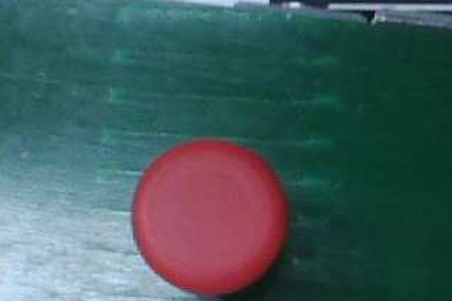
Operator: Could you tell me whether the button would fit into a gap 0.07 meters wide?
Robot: yes
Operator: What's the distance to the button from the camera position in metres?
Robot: I'd say 0.172 meters.
